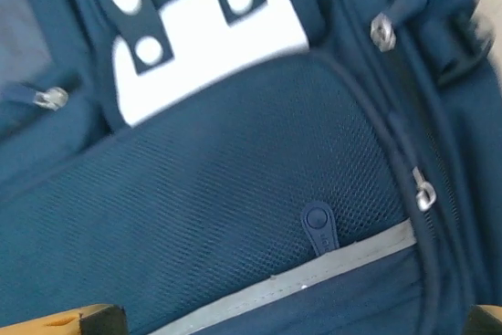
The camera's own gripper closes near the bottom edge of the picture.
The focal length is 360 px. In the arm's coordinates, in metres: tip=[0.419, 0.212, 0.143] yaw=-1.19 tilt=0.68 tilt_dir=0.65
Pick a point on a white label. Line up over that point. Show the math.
White label: at (212, 48)
Where the gripper would land: (326, 304)
Offset right in the picture ≈ -0.053 m
Offset up in the picture ≈ 0.123 m
Picture right, in the arm's axes = (cos(yaw), sin(yaw)) = (cos(-1.19), sin(-1.19)) = (0.372, -0.928)
Picture up, in the arm's axes = (-sin(yaw), cos(yaw)) = (0.928, 0.372)
Move = offset right × picture right + offset up × picture up = -0.053 × (0.372, -0.928) + 0.123 × (0.928, 0.372) = (0.094, 0.095) m
Goal = tip + move = (0.419, 0.212) + (0.094, 0.095) = (0.513, 0.307) m
Length of the move = √(0.094² + 0.095²) = 0.134 m
Lined up before the move (within 0.02 m)? 0.134 ≥ 0.02, so no
